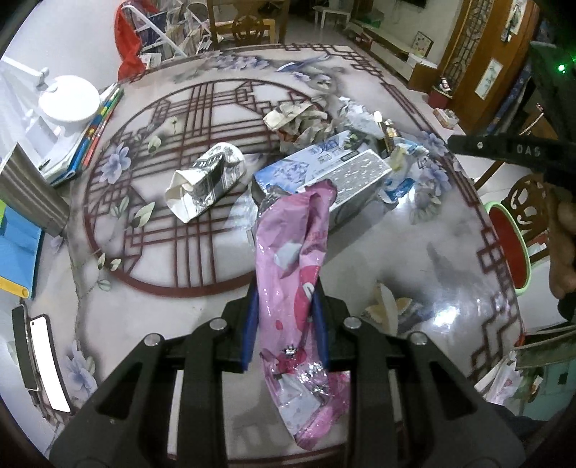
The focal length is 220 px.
Question: Tell me how far it is between the spot at (449, 220) and the spot at (316, 384). In cm, please. A rough figure will do. Just the number.
Answer: 28

Question: Could you estimate how far the spot at (302, 121) is from the camera (cm)? A rough figure will do. Just the number.
Answer: 24

Question: The spot at (421, 280) is how far from the camera (cm)? A rough figure will do. Just the number.
Answer: 22

Question: How far are the spot at (421, 280) and the spot at (302, 121) from each other (cm)? A rough figure will do. Just the number.
Answer: 24

Question: Distance of the spot at (401, 350) from the lens (cm)? A rough figure will do. Just the number.
Answer: 7

Question: Looking at this photo, what's the depth of the spot at (379, 344) (cm)? A rough figure will do. Just the number.
Answer: 6

Question: How far does the spot at (316, 384) lie from the point of view of this shot (cm)? A rough figure will do. Just the number.
Answer: 10

